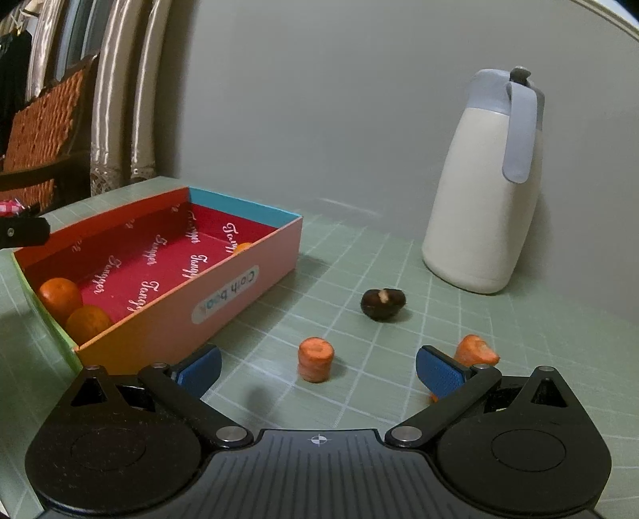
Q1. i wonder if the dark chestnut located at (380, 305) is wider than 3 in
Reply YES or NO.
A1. NO

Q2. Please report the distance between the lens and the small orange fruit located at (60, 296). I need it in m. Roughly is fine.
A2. ~0.16 m

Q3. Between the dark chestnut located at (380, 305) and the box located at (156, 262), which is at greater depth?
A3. the box

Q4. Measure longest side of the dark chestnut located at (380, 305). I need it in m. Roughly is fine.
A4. ~0.04 m

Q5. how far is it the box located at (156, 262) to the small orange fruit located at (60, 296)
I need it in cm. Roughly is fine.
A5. ~13 cm

